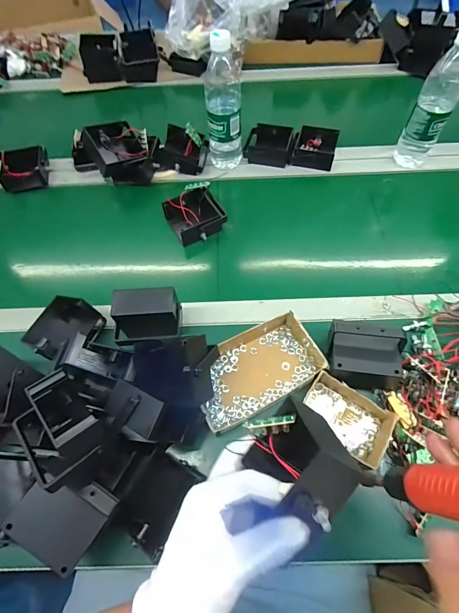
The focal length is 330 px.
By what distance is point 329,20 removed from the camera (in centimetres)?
82.1

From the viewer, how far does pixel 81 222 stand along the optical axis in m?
0.866

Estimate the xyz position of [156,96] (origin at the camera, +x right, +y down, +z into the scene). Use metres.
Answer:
(-0.201, -0.579, 0.911)

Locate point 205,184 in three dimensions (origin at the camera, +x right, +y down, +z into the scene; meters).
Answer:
(-0.046, -0.227, 0.614)

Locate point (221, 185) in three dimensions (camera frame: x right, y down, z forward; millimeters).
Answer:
(-20, -283, 771)

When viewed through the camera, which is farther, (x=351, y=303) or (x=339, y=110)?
(x=339, y=110)

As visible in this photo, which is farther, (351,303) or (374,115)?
(374,115)

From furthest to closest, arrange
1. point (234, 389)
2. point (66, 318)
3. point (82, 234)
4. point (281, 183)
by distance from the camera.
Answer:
point (82, 234), point (281, 183), point (66, 318), point (234, 389)

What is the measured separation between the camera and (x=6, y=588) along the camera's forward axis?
0.895 metres

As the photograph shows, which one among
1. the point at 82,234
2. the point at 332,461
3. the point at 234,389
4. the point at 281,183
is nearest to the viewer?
the point at 332,461

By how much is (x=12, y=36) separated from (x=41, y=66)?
0.674 feet

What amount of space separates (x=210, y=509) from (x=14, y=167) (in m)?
0.759

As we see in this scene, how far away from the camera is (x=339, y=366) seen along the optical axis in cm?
42.7

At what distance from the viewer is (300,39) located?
2.782ft

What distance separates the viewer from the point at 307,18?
81.9cm

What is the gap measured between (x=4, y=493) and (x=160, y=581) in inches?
11.74

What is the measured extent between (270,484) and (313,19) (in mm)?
1036

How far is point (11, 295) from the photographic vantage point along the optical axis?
43.80 inches

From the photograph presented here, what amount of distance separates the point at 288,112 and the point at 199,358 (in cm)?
88.0

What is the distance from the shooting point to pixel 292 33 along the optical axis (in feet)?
2.754

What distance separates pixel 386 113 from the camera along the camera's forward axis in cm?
95.5

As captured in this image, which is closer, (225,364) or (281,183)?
(225,364)

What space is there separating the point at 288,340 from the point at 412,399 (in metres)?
0.179
